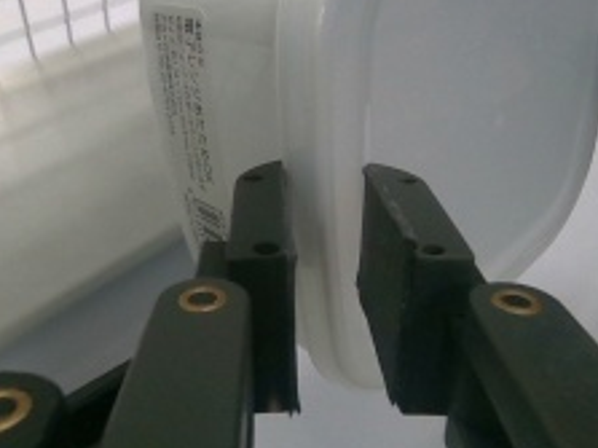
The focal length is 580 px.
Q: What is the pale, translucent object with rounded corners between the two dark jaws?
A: A plastic container
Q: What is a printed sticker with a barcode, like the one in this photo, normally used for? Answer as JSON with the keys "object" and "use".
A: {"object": "barcode label", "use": "identifying a product and giving information about it"}
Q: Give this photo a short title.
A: Gripper holding a plastic container
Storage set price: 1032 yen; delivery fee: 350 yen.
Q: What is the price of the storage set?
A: The storage set costs 1032 yen.
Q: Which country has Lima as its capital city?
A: Lima is the capital of Peru.
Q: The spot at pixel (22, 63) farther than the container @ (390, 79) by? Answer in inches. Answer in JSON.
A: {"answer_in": 8.2}
